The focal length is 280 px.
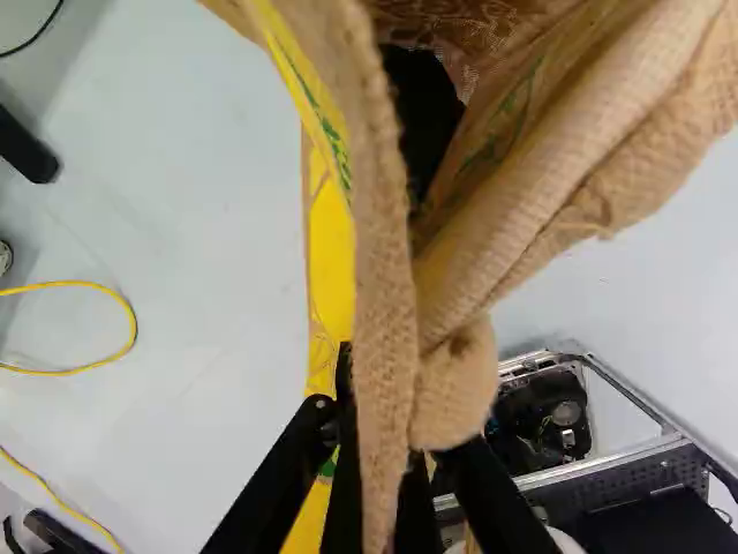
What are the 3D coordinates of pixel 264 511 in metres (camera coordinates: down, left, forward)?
(0.069, 0.036, 0.085)

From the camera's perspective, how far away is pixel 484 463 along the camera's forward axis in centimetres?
9.8

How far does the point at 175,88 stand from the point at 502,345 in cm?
85.6

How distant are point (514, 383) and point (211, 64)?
843mm

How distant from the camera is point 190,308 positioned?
62.9 centimetres

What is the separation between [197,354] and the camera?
0.663 metres

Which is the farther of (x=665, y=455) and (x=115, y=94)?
(x=115, y=94)

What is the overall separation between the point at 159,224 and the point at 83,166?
0.188 m

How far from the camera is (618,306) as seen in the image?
60.5 cm

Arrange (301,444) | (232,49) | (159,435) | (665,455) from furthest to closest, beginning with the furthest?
1. (159,435)
2. (232,49)
3. (665,455)
4. (301,444)

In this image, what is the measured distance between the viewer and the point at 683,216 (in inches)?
21.58

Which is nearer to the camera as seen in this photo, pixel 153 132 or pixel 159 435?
pixel 153 132

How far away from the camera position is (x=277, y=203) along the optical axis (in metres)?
0.560

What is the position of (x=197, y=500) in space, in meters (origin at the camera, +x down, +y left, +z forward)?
(0.626, 0.539, 0.799)

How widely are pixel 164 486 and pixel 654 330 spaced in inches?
53.66

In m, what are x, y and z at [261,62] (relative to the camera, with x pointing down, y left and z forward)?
(-0.411, 0.215, 0.491)

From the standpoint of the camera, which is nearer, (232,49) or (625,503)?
(625,503)

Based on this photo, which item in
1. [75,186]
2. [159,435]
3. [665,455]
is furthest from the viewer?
[159,435]

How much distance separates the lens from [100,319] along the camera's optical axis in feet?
2.110

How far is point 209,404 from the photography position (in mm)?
702

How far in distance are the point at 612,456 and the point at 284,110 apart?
744 millimetres

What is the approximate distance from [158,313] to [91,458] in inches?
22.27

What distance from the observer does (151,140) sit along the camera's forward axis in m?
0.531
